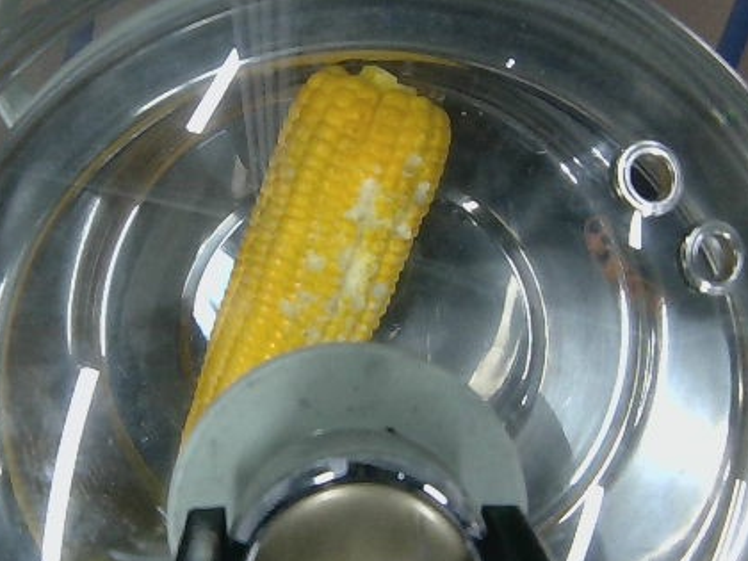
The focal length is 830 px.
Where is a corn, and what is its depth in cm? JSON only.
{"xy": [332, 235], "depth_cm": 24.0}
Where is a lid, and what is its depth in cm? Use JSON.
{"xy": [715, 415], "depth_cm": 21.9}
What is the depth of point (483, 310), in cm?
28.5
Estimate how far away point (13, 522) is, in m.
0.224
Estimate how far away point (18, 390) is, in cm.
22.6
